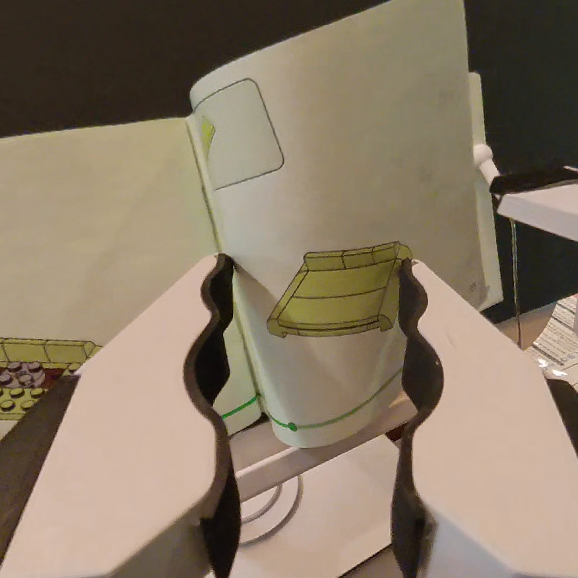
Straight-line distance, the white printed sheet at x=559, y=344 to the spot at pixel x=416, y=40: 0.42 m.
From where the picture was taken, the white printed sheet at x=559, y=344 is about 0.47 m away.
The range from the camera to the spot at pixel x=295, y=460 is 0.18 m.
The difference in camera distance, the spot at pixel x=124, y=165 minus the spot at pixel x=53, y=540, is 0.09 m.
The pale green paper instruction booklet at x=35, y=268 and the spot at pixel x=295, y=460 are 0.10 m apart.
From the viewpoint of this photo, the spot at pixel x=378, y=191 is 0.14 m away.
The vector from the spot at pixel x=124, y=165 to the spot at pixel x=53, y=540 has a length of 0.12 m.
The distance between the lens and the pale green paper instruction booklet at x=35, y=268 is 0.15 m.
